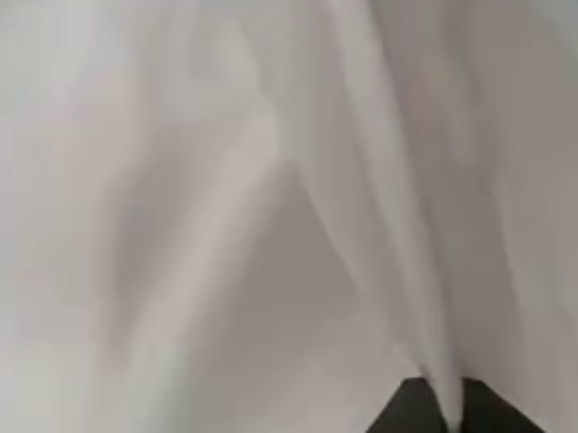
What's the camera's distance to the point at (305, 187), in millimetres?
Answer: 136 mm.
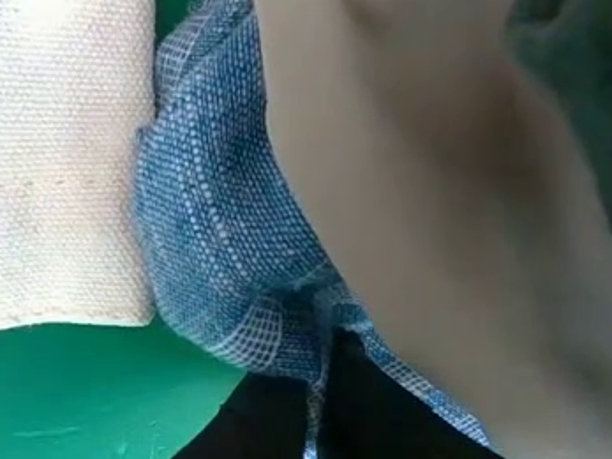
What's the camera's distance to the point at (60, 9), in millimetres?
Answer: 83 mm.
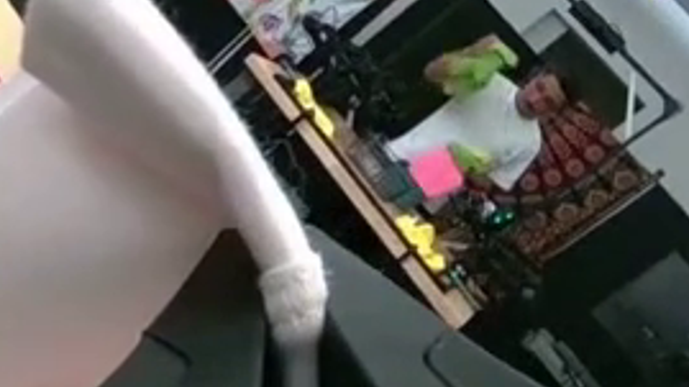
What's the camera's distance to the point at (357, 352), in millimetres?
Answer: 73 mm.
